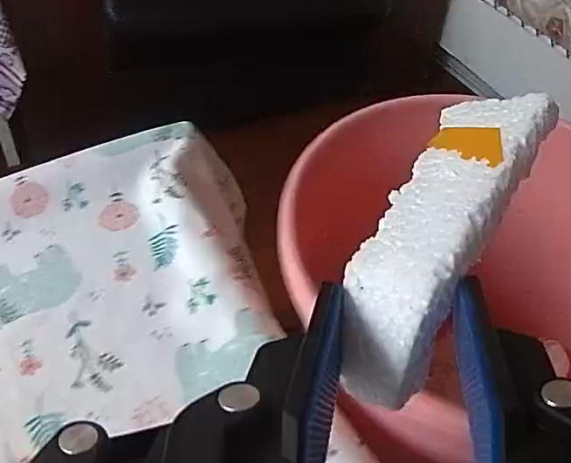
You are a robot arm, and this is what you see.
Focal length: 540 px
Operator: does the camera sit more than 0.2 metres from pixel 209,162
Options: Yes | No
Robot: Yes
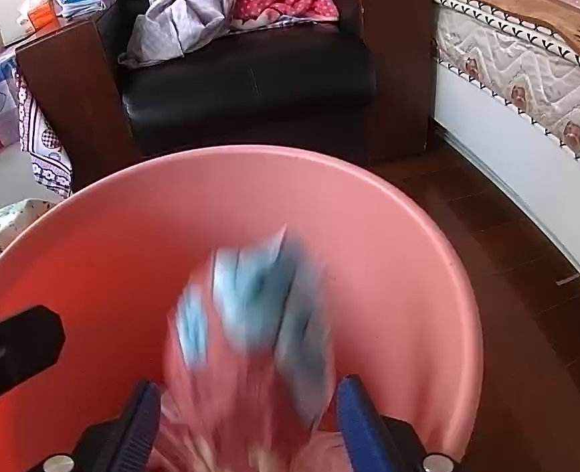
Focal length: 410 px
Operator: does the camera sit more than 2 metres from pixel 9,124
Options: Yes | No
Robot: No
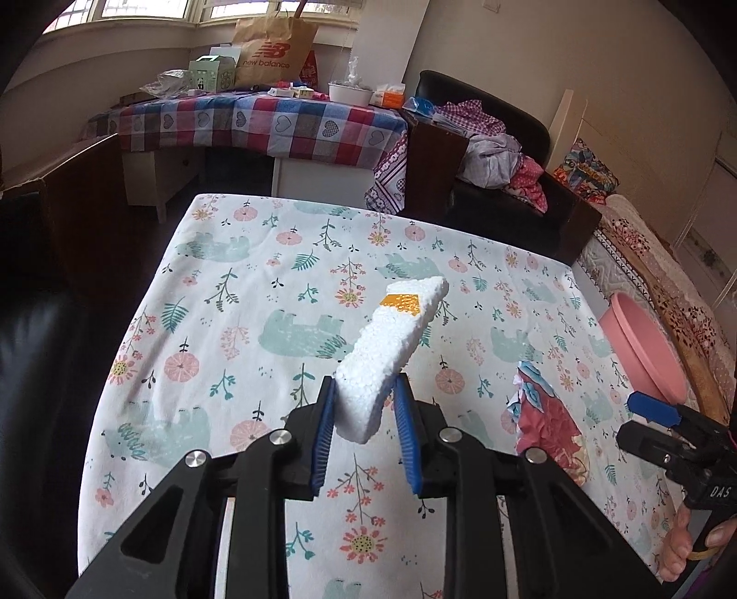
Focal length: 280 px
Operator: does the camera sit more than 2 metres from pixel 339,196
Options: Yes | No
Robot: No
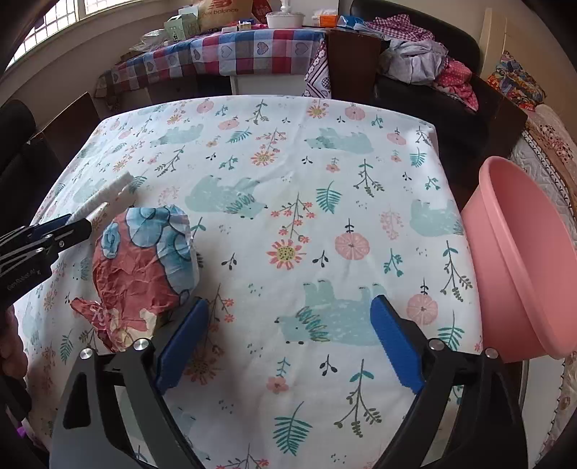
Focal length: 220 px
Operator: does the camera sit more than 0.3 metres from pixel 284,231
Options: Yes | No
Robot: No
